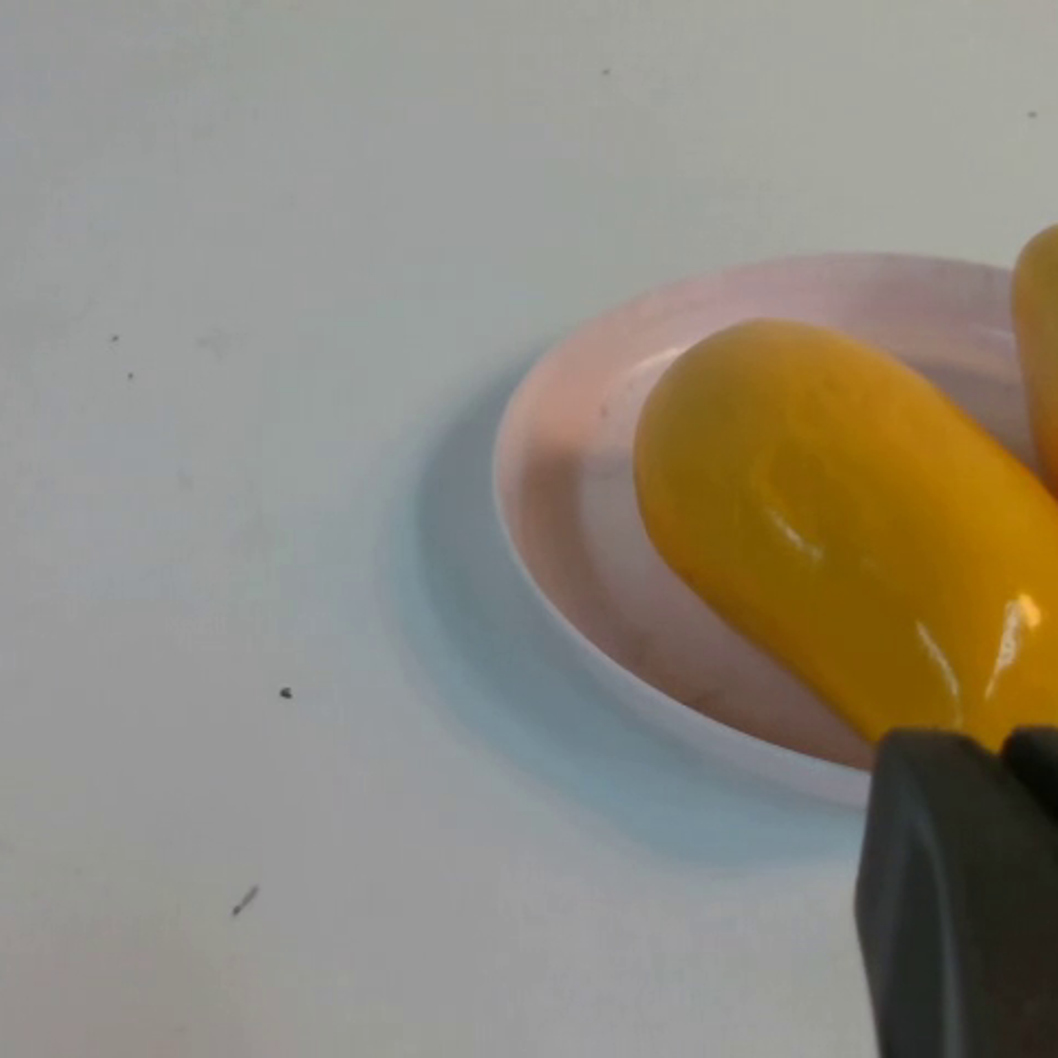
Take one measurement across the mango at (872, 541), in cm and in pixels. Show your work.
Real span ≈ 6.0 cm
Opposite edges: (776, 656), (974, 422)
Span in the image = √((974 − 776)² + (656 − 422)²) = 307 px
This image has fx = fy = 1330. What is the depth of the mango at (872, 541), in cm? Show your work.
Distance from the camera = focal length × real span / span in the image = 1330 × 6.0 / 307 = 26.0 cm
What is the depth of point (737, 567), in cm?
25.8
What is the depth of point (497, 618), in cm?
30.3
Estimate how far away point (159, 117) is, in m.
0.513
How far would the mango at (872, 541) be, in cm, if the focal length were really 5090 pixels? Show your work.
Distance from the camera = focal length × real span / span in the image = 5090 × 6.0 / 307 = 99.5 cm
